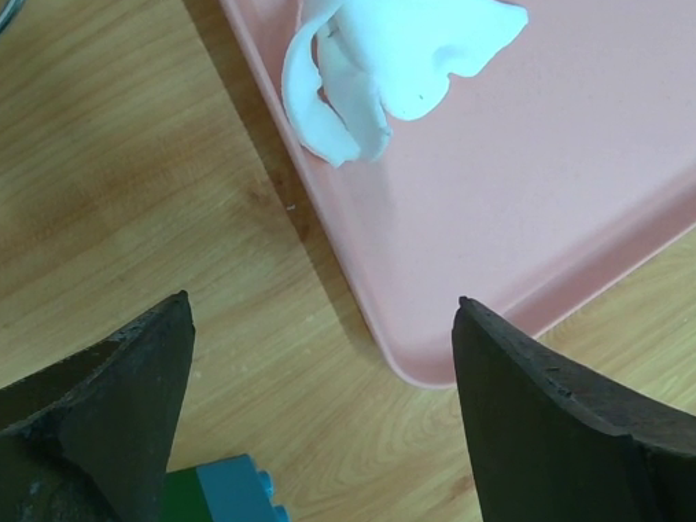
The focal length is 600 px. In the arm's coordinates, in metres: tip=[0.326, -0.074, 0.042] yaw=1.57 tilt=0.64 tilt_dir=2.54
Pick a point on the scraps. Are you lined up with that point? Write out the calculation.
Scraps: pixel (382, 40)
Going straight down, the gripper lands at: (278, 255)
Offset right in the image ≈ 0.025 m
Offset up in the image ≈ 0.062 m
Image right, in the arm's axes = (cos(yaw), sin(yaw)) = (cos(1.57), sin(1.57)) = (0.001, 1.000)
Image up, in the arm's axes = (-sin(yaw), cos(yaw)) = (-1.000, 0.001)
Move = offset right × image right + offset up × image up = 0.025 × (0.001, 1.000) + 0.062 × (-1.000, 0.001) = (-0.062, 0.025) m
New position = tip + move = (0.326, -0.074) + (-0.062, 0.025) = (0.264, -0.049) m
Length of the move = √((-0.062)² + 0.025²) = 0.067 m
Lined up (within 0.02 m)? 0.067 ≥ 0.02, so no
